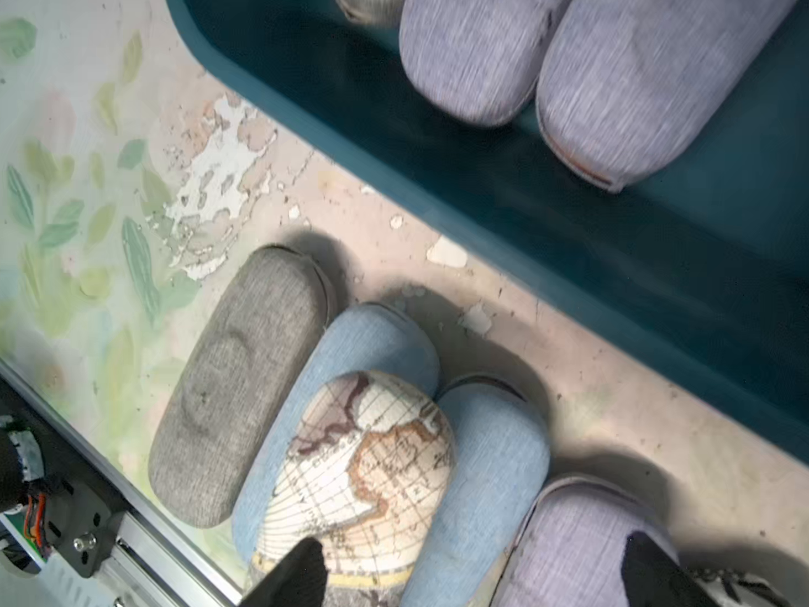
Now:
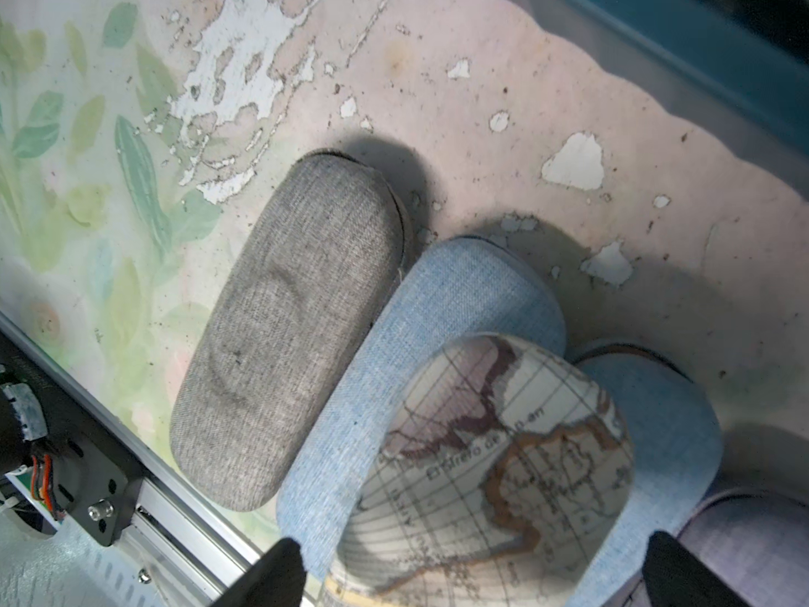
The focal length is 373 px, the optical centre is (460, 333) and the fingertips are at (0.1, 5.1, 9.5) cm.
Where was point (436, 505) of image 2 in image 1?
[319, 486]
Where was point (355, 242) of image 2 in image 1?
[288, 310]
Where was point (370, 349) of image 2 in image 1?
[299, 387]
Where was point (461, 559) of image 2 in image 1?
[339, 525]
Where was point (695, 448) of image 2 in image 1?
[525, 449]
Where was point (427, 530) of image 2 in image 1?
[315, 505]
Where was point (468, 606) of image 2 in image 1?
[348, 565]
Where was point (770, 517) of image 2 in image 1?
[577, 497]
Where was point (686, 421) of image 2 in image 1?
[516, 429]
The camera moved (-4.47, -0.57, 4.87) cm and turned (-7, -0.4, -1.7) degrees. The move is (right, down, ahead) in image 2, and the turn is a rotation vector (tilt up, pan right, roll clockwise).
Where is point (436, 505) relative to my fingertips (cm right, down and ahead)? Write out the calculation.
In image 1: (319, 486)
Lens distortion: small
Without the rotation = (319, 486) rotated by (7, 0.4, 1.7) degrees = (324, 431)
Disparity in x = 324 - 436 = -112 px
Pixels from centre = 324 - 460 = -136 px
Depth = (focal length · move right - pixels from centre · move ahead) / disparity = (373 · (-4.47) - (-136) · 4.87) / (-112) = (-1667.31 - (-662.32)) / (-112) = -1004.99 / (-112) = 9.0 cm
Right of the camera ≈ -0.6 cm
Down from the camera ≈ 3.9 cm
Offset = (right, down, depth) - fingertips = (-0.6, 3.9, 9.0) - (0.1, 5.1, 9.5) = (-0.7, -1.2, -0.5) cm
Between the fingers? maybe
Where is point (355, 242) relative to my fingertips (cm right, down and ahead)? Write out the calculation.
In image 1: (288, 310)
Lens distortion: small
Without the rotation = (288, 310) rotated by (7, 0.4, 1.7) degrees = (290, 259)
Disparity in x = 290 - 355 = -65 px
Pixels from centre = 290 - 460 = -170 px
Depth = (focal length · move right - pixels from centre · move ahead) / disparity = (373 · (-4.47) - (-170) · 4.87) / (-65) = (-1667.31 - (-827.9)) / (-65) = -839.41 / (-65) = 12.9 cm
Right of the camera ≈ -3.7 cm
Down from the camera ≈ -2.9 cm
Offset = (right, down, depth) - fingertips = (-3.7, -2.9, 12.9) - (0.1, 5.1, 9.5) = (-3.8, -8.0, 3.4) cm
Between the fingers? no
